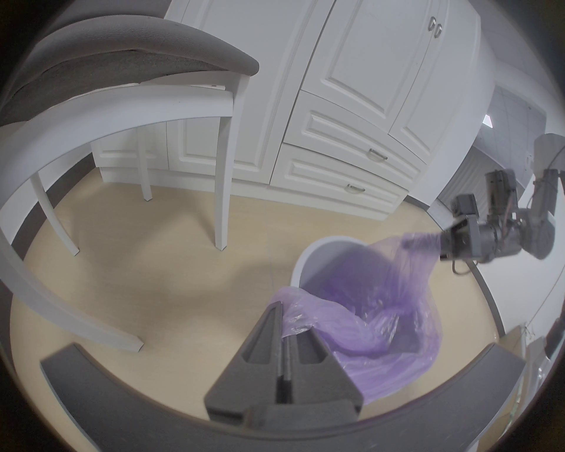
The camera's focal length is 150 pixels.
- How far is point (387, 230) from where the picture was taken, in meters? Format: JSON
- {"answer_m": 0.84}
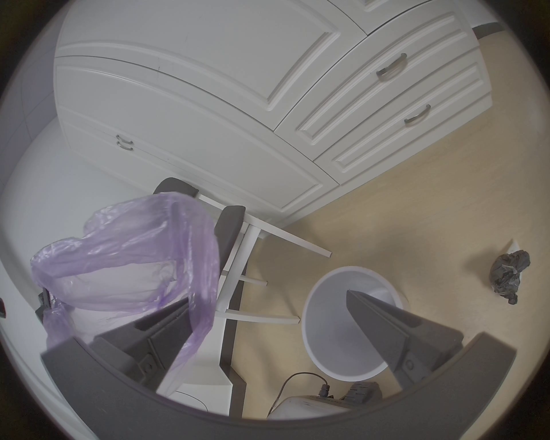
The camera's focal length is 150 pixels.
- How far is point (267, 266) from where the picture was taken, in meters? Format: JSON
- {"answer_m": 1.00}
